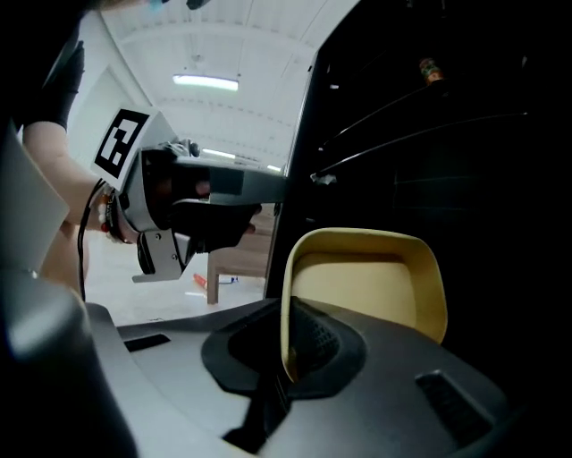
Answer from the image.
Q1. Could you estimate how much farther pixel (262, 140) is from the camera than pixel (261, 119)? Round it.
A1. 4 feet

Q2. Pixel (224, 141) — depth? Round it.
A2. 14 feet

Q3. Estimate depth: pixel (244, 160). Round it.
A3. 18 feet

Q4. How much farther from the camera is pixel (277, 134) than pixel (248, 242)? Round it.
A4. 9 feet

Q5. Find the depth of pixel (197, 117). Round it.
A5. 9 feet

